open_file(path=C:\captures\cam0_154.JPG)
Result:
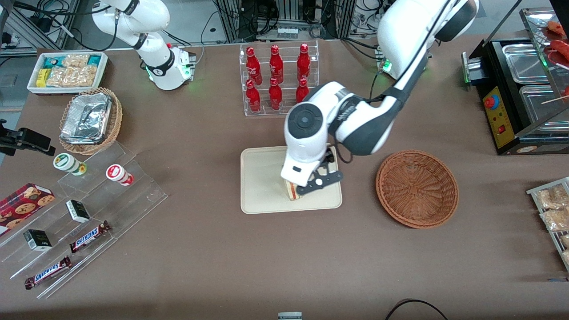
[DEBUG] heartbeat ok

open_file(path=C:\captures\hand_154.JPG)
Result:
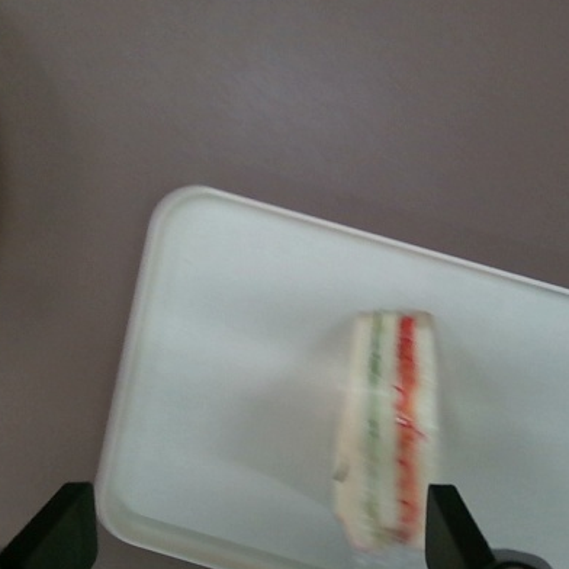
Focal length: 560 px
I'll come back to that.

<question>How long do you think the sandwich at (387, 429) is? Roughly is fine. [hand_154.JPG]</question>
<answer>approximately 6 in</answer>
